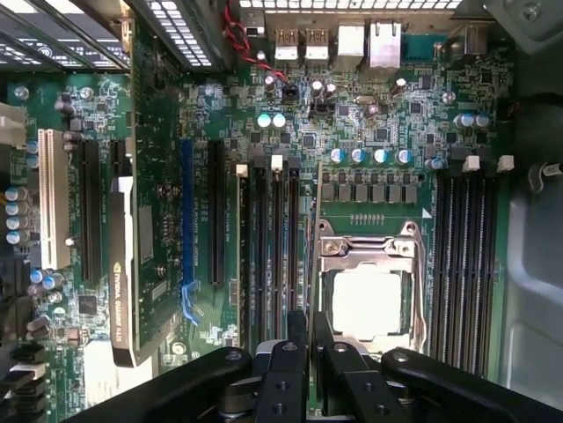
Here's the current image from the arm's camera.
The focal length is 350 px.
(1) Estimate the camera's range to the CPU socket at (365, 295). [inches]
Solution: approx. 8.6 inches
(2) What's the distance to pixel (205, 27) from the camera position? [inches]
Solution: approx. 6.3 inches
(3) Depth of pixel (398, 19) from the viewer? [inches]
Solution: approx. 7.2 inches
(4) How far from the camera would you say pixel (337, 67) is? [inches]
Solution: approx. 8.2 inches
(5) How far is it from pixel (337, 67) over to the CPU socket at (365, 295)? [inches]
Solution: approx. 5.6 inches
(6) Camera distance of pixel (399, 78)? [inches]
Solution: approx. 8.5 inches
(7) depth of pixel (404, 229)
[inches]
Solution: approx. 8.6 inches
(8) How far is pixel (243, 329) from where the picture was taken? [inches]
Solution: approx. 8.7 inches
